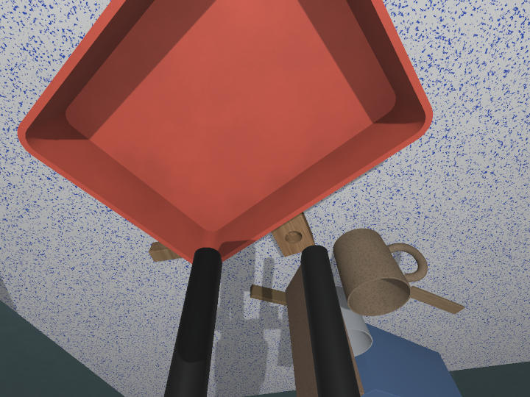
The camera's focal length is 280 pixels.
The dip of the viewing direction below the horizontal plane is 55°.
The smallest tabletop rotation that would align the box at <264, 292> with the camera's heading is 65°.
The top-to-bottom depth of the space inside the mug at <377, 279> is 7.3cm.
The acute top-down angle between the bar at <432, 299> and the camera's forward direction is 59°.
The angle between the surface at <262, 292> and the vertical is 1°.
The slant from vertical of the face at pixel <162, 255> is 90°.
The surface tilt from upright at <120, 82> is 90°.
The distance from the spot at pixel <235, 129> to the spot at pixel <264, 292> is 25.0cm.
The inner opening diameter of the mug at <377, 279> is 6.7cm.
